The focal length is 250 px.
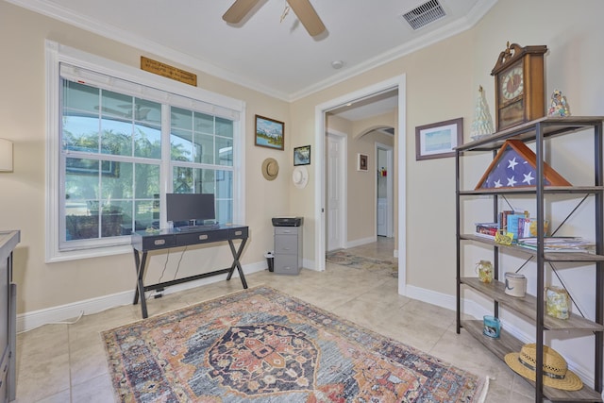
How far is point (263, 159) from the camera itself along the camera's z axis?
3.86m

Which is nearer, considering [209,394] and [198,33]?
[209,394]

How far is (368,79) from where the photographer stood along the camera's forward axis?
10.4 feet

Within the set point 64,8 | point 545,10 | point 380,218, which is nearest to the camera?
point 545,10

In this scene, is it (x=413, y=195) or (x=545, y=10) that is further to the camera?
(x=413, y=195)

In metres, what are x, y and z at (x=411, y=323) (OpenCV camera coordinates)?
(0.97, 1.07, 2.20)

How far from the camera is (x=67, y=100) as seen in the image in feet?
7.70

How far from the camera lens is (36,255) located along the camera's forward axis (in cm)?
216

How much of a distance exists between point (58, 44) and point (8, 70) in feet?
1.42

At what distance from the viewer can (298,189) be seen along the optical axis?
4.09 m

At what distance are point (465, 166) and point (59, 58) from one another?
3.85m

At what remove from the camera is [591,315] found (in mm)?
1379

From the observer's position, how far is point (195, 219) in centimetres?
294

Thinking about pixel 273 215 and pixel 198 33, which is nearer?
pixel 198 33

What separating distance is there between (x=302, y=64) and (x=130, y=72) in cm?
192

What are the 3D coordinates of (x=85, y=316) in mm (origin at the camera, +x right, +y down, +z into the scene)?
(-2017, 1072, 2328)

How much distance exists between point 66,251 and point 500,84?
3.81 metres

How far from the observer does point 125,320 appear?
7.36 feet

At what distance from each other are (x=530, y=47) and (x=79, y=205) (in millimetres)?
3747

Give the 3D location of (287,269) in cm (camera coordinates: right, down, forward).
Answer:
(-21, 98, 361)

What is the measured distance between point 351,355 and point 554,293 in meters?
1.24

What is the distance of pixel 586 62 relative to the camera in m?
1.42

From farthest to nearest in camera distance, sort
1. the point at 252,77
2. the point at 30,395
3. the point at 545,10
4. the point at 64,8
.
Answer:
1. the point at 252,77
2. the point at 64,8
3. the point at 545,10
4. the point at 30,395
